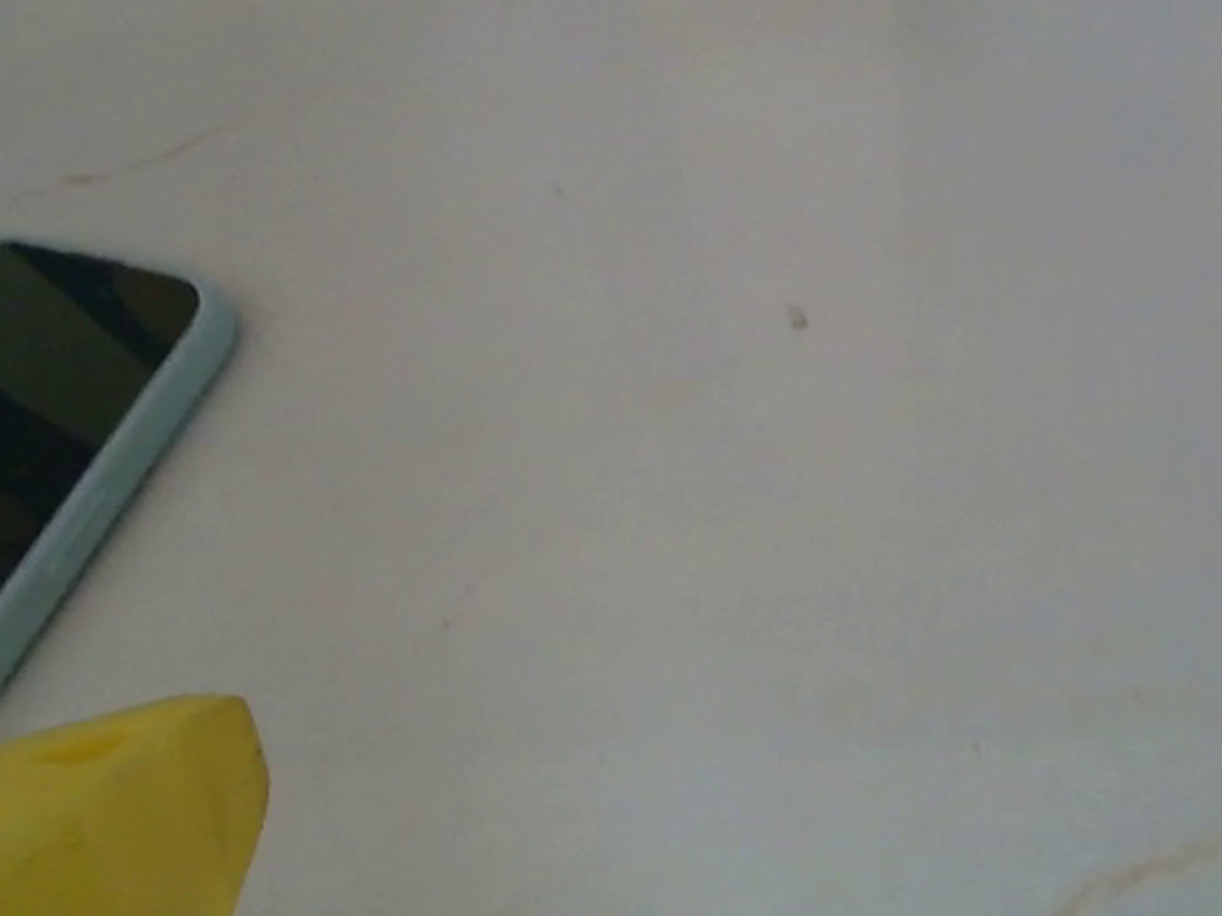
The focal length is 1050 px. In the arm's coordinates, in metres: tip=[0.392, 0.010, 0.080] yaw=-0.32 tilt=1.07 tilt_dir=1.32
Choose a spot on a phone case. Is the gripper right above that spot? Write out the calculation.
Phone case: pixel (59, 555)
Spot straight below the gripper: (835, 877)
Gap right in the picture ≈ -0.140 m
Gap up in the picture ≈ 0.055 m
Picture right, in the arm's axes = (cos(yaw), sin(yaw)) = (cos(-0.32), sin(-0.32)) = (0.949, -0.315)
Picture up, in the arm's axes = (-sin(yaw), cos(yaw)) = (0.315, 0.949)
Move = gap right × picture right + gap up × picture up = -0.140 × (0.949, -0.315) + 0.055 × (0.315, 0.949) = (-0.116, 0.096) m
Goal = tip + move = (0.392, 0.010) + (-0.116, 0.096) = (0.276, 0.106) m
Distance to move = √((-0.116)² + 0.096²) = 0.151 m
Lined up (within 0.02 m)? 0.151 ≥ 0.02, so no
